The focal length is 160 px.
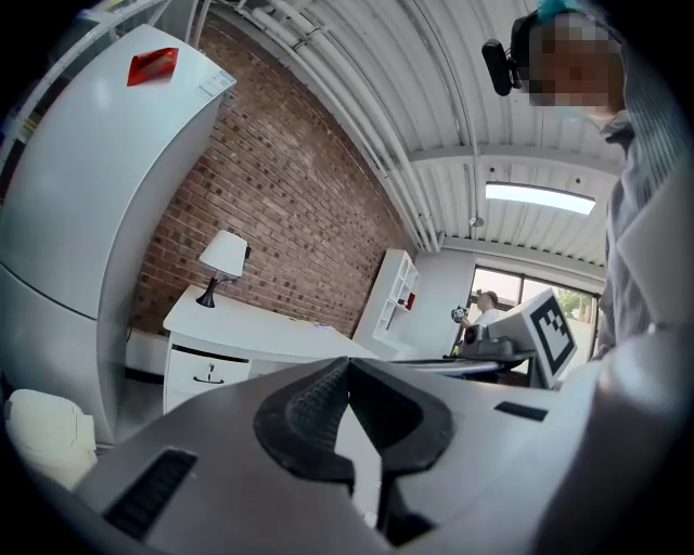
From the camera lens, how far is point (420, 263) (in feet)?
10.67

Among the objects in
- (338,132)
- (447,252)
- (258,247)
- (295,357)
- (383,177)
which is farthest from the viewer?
(447,252)

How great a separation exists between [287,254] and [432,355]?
2.80 meters

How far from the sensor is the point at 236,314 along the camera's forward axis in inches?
30.44

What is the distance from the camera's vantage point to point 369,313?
204.9 cm

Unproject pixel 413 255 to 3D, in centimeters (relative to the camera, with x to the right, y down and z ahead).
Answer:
(133.7, -40.7, 318.3)

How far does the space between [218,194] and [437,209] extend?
2914 mm

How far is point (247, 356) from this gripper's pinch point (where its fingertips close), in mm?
687

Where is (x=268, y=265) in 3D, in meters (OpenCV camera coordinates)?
(-0.592, -0.077, 1.155)

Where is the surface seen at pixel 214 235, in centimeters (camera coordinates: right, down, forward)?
(-83.1, -24.7, 84.4)

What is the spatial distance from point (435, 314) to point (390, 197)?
2156 mm

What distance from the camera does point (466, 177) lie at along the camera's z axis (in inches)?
64.34

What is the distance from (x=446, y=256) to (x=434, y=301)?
3.166ft

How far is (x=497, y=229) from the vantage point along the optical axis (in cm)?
212.3

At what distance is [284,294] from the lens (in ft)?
4.28

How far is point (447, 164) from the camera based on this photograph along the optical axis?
145.8cm

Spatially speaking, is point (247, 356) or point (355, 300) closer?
point (247, 356)

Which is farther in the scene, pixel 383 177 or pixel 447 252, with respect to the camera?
pixel 447 252

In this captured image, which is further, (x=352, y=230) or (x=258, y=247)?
(x=352, y=230)

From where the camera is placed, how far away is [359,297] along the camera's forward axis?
2.08 meters

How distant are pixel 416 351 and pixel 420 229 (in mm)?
2090

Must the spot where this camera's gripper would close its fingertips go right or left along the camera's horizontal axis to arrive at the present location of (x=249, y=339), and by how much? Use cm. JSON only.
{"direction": "left", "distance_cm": 40.5}

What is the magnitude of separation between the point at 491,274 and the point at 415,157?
2.64m

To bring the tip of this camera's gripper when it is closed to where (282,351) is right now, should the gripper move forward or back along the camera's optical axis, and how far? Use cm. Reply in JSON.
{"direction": "forward", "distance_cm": 51.5}

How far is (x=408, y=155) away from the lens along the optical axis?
1.70 meters

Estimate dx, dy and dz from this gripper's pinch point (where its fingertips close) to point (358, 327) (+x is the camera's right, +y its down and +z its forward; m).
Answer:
(0.130, 0.629, 1.954)

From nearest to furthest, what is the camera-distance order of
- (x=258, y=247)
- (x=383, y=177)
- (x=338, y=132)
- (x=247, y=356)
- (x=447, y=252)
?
(x=247, y=356) → (x=258, y=247) → (x=338, y=132) → (x=383, y=177) → (x=447, y=252)
